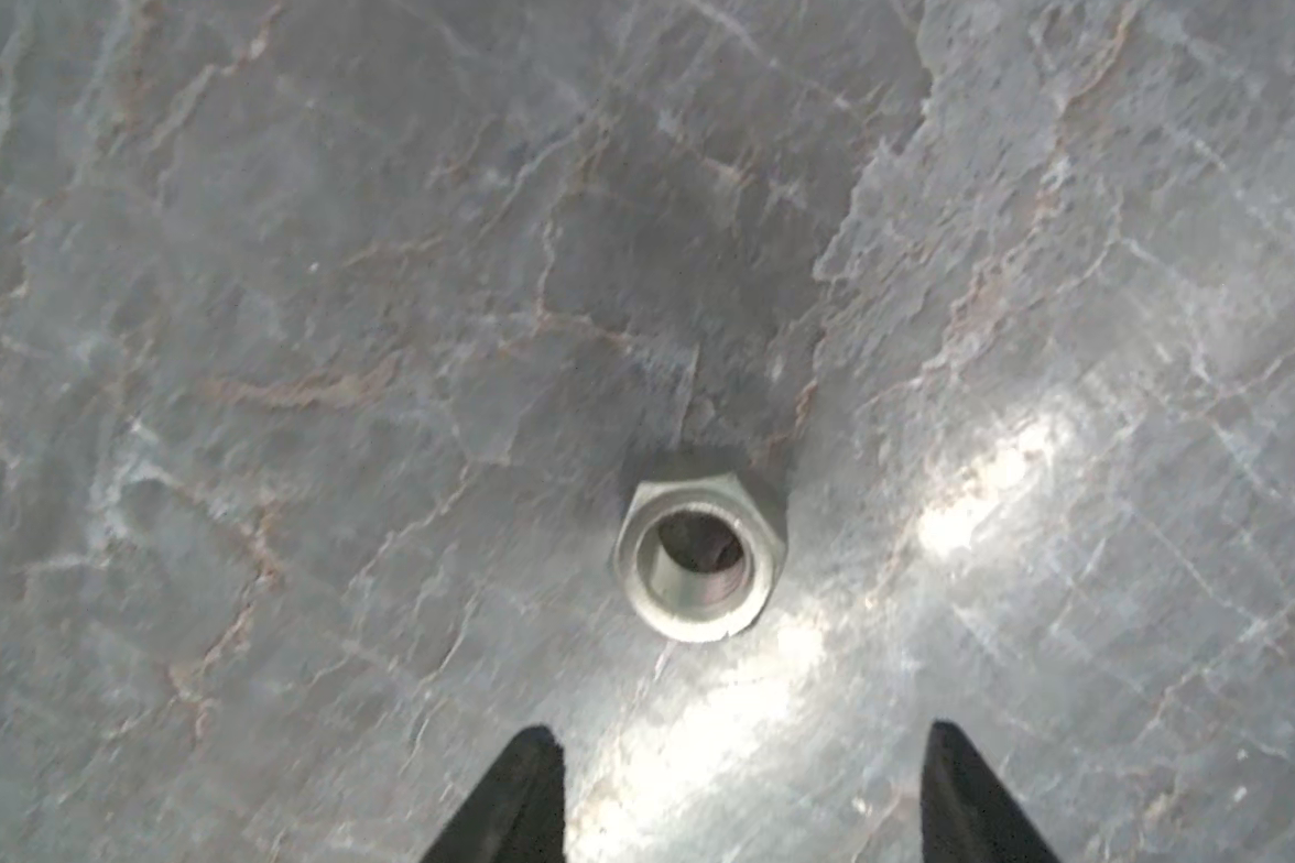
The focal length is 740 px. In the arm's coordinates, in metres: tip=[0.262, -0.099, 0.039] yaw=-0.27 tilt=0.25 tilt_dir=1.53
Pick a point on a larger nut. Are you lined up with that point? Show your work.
Larger nut: at (675, 548)
Spot straight below the gripper: (743, 639)
Gap right in the picture: about -0.011 m
Gap up in the picture: about 0.016 m
Picture right, in the arm's axes = (cos(yaw), sin(yaw)) = (cos(-0.27), sin(-0.27)) = (0.964, -0.267)
Picture up, in the arm's axes = (-sin(yaw), cos(yaw)) = (0.267, 0.964)
Move = gap right * picture right + gap up * picture up = -0.011 * (0.964, -0.267) + 0.016 * (0.267, 0.964) = (-0.006, 0.018) m
Goal = tip + move = (0.262, -0.099) + (-0.006, 0.018) = (0.256, -0.081) m
Distance to move = sqrt((-0.006)^2 + 0.018^2) = 0.019 m
Lined up (within 0.02 m)? 0.019 < 0.02, so yes
